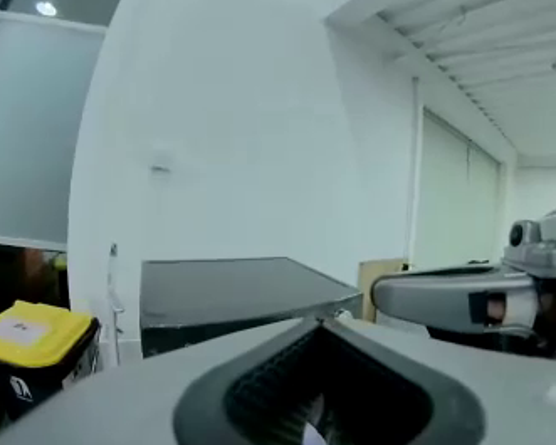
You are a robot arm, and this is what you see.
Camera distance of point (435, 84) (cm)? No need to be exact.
199 cm

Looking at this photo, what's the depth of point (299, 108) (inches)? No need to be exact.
55 in

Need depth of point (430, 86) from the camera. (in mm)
1978 mm

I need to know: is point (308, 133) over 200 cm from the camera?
no

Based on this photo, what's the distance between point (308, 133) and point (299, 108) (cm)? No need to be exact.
16 cm

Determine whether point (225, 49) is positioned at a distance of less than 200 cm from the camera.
yes

